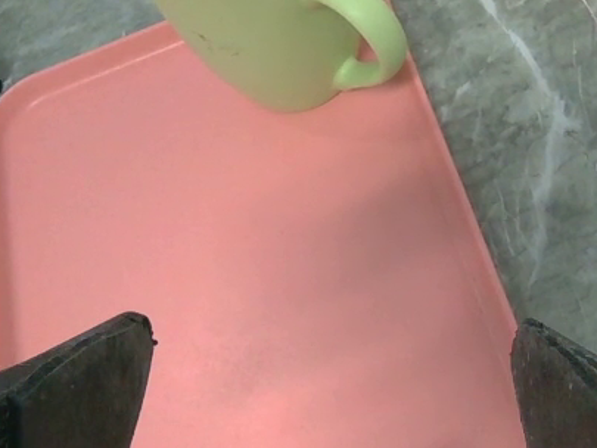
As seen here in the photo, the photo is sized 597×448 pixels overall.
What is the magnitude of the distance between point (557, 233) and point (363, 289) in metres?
0.083

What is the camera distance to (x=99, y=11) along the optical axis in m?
0.376

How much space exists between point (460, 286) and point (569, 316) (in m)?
0.044

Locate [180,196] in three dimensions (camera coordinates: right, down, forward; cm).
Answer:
(-5.5, -1.3, 30.9)

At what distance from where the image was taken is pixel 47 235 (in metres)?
0.323

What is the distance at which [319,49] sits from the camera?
0.846 feet

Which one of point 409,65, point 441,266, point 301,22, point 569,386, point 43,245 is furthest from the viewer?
point 43,245

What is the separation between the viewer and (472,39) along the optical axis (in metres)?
0.298

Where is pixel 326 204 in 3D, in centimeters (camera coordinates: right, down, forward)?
(1.3, -0.9, 28.4)

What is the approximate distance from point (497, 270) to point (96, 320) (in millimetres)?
181

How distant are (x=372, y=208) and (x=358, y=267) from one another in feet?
0.089

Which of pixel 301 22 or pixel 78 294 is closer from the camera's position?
pixel 301 22

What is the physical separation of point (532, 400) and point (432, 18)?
0.228 m

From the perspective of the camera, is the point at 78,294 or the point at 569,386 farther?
the point at 78,294

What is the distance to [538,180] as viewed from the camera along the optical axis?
0.263 m

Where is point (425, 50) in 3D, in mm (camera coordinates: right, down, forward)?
(61, -82, 303)

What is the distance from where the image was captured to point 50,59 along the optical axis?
37.2cm

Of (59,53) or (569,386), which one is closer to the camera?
(569,386)

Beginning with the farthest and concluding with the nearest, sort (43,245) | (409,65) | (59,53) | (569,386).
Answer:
1. (59,53)
2. (43,245)
3. (409,65)
4. (569,386)

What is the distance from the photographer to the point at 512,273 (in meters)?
0.252

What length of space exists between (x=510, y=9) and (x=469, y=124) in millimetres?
64

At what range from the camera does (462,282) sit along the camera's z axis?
0.254 m

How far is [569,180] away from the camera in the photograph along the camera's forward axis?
259mm
